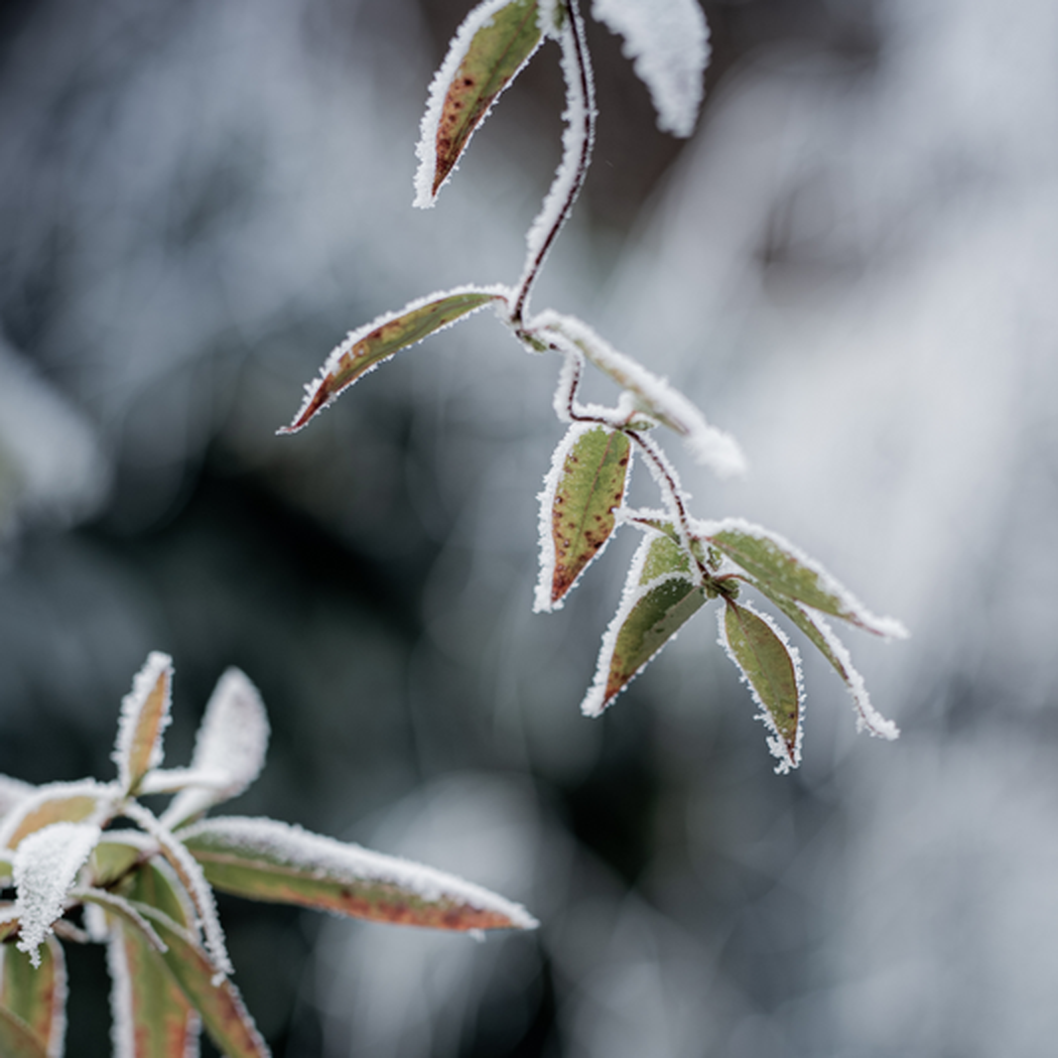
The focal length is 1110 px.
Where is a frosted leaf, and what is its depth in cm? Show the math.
Pixel: (340, 878)
Edges: (181, 834), (534, 922)
Apparent span = √((534 − 181)² + (922 − 834)²) = 364 px
Real span ≈ 6.1 cm
Distance = focal length × real span / apparent span = 1110 × 6.1 / 364 = 18.6 cm
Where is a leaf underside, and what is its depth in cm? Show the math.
Pixel: (388, 346)
Edges: (280, 431), (497, 294)
Apparent span = √((497 − 280)² + (431 − 294)²) = 257 px
Real span ≈ 3.5 cm
Distance = focal length × real span / apparent span = 1110 × 3.5 / 257 = 15.1 cm
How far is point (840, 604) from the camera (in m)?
0.140
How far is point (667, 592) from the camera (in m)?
0.163
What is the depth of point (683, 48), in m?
0.127
